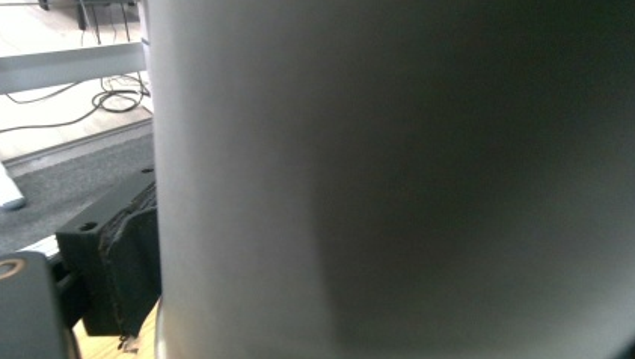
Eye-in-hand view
| range to the surface at 18,110 | 1.62 m. |
| depth to the surface at 46,15 | 2.64 m. |
| camera range to the surface at 128,30 | 2.50 m. |
| the surface at 55,219 distance to camera | 1.16 m. |
| sensor-to-surface at 92,147 distance | 1.51 m. |
| the surface at 110,139 distance from lens | 1.58 m. |
| the surface at 122,82 camera depth | 2.02 m. |
